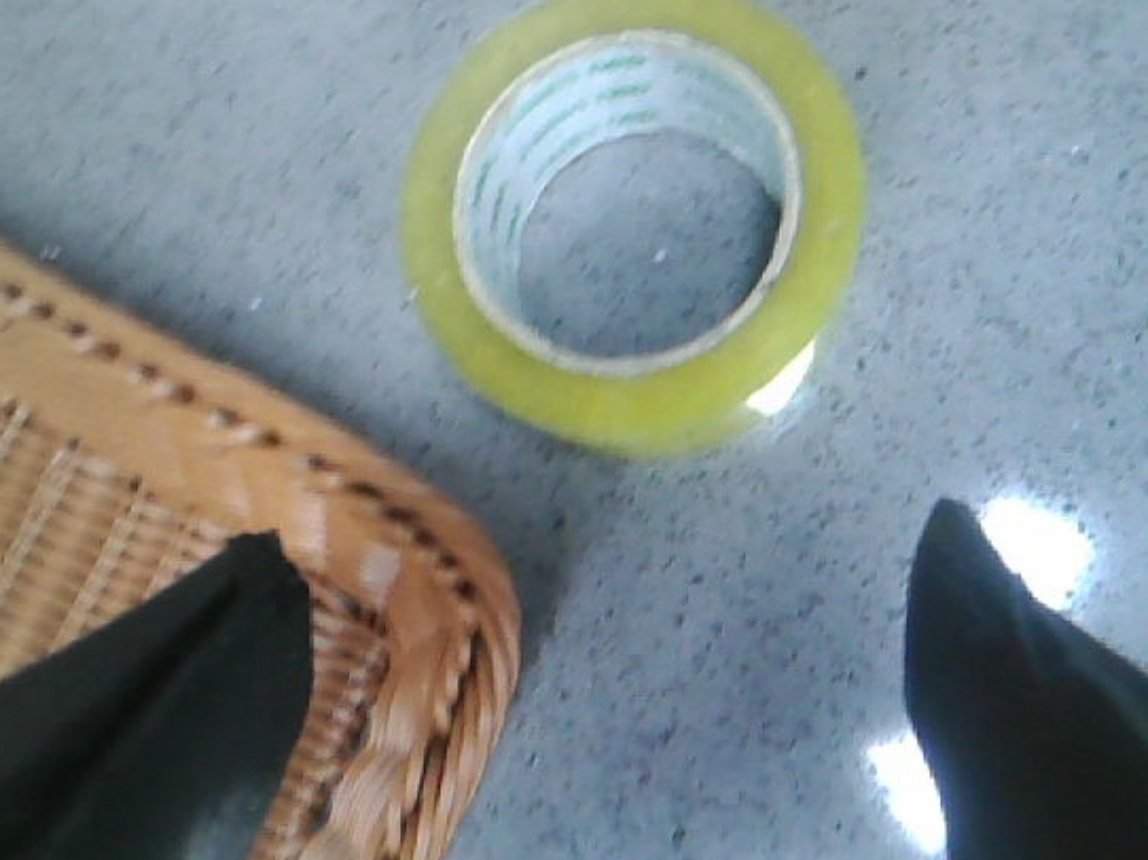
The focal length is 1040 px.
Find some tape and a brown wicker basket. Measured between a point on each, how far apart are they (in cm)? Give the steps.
Tape: pixel (611, 62), depth ≈ 25.8 cm
Brown wicker basket: pixel (115, 454), depth ≈ 27.9 cm
Difference in the image plane ≈ 16.5 cm
Depth difference = 27.9 − 25.8 = 2.1 cm
Straight-line distance = √(difference in the image plane² + depth difference²) = √(16.5² + 2.1²) = 16.6 cm
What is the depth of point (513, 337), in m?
0.240
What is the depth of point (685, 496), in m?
0.275
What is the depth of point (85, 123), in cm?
32.6
